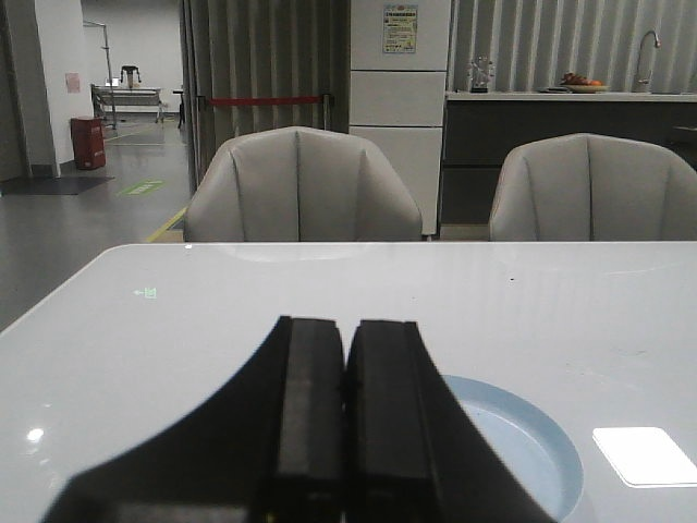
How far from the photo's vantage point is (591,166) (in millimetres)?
1137

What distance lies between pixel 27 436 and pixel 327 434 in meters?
0.436

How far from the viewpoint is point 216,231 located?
1071 mm

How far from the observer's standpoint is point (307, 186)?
1193mm

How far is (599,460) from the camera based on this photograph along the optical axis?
40.0cm

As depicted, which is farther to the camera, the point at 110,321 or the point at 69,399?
the point at 110,321

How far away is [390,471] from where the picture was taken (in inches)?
2.86

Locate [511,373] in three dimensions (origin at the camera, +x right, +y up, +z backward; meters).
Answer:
(0.156, -0.131, -0.517)

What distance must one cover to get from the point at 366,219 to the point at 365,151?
156mm

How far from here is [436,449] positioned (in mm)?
78

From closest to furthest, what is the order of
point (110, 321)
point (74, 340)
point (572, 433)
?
1. point (572, 433)
2. point (74, 340)
3. point (110, 321)

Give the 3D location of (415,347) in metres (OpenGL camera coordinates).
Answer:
(0.013, -0.022, -0.106)

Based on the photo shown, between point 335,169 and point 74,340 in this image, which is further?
point 335,169

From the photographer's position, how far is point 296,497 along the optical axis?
0.071 meters

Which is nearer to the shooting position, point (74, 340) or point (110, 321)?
point (74, 340)

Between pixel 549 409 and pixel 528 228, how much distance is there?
0.658 m

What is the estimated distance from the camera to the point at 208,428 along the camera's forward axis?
0.256ft

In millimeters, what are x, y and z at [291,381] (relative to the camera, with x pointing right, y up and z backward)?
(-10, -25, -92)

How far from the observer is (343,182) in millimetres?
1178

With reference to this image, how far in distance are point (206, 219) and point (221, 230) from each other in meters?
0.039

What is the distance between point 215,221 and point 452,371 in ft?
2.244

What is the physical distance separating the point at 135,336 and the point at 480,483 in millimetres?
572

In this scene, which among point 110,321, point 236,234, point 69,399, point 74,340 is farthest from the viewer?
point 236,234
